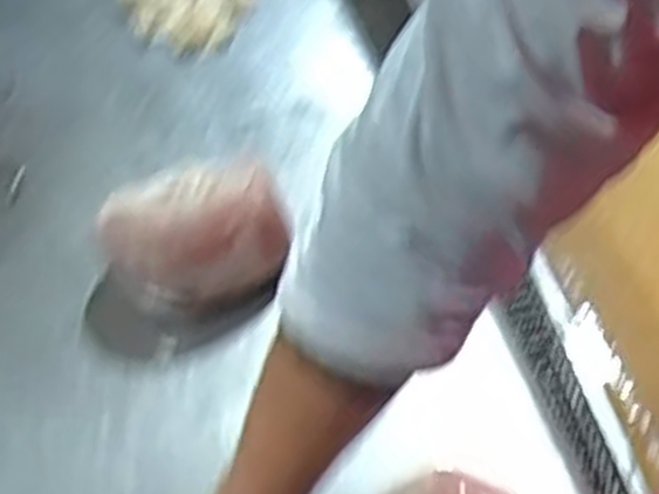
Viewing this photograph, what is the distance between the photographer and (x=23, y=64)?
1.052 meters

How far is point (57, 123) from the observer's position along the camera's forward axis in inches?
39.49

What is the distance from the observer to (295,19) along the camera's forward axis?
1.095 metres

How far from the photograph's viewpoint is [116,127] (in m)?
0.982

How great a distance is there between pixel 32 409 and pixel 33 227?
183 mm

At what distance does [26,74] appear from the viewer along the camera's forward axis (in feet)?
3.405

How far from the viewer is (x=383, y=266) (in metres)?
0.444

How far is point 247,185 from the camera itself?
0.791 m

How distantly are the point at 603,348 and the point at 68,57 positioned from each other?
38.46 inches

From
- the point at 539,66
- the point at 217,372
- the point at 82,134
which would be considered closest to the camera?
the point at 539,66

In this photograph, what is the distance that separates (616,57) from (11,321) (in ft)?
2.016

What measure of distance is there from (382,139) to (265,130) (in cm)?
53.4

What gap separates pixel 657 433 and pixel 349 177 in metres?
1.218

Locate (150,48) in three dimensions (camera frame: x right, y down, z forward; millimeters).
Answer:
(-204, -227, 1071)

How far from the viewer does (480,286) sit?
46.8 cm

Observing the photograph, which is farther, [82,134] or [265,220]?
[82,134]

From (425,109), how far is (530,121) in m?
0.045

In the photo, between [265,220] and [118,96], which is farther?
[118,96]

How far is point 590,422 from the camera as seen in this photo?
1528 millimetres

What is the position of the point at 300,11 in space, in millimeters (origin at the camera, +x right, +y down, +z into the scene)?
(-34, -280, 1108)

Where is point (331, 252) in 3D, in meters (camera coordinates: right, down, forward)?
(0.001, 0.002, 0.458)

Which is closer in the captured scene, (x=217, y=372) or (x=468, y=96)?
(x=468, y=96)

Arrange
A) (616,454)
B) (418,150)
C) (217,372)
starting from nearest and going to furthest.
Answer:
(418,150), (217,372), (616,454)
